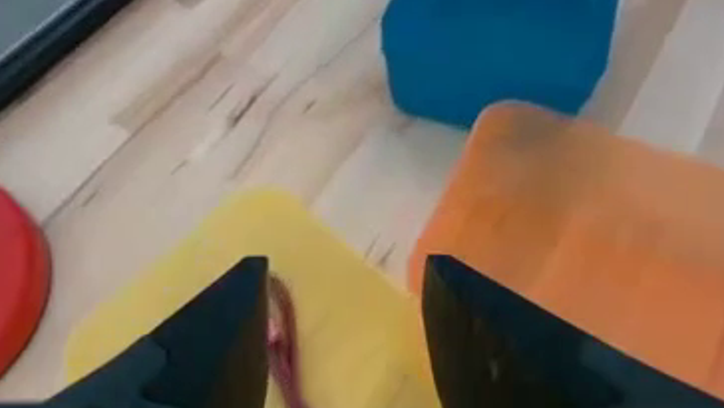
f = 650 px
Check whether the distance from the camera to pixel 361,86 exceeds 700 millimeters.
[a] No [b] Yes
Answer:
a
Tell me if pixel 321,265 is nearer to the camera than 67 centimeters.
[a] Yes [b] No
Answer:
a
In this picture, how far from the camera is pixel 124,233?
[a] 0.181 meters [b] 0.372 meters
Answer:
b
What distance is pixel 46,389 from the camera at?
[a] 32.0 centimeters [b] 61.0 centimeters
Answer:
a
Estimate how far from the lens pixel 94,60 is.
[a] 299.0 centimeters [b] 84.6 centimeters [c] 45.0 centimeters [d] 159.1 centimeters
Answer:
c
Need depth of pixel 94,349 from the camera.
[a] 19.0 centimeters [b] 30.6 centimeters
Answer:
b
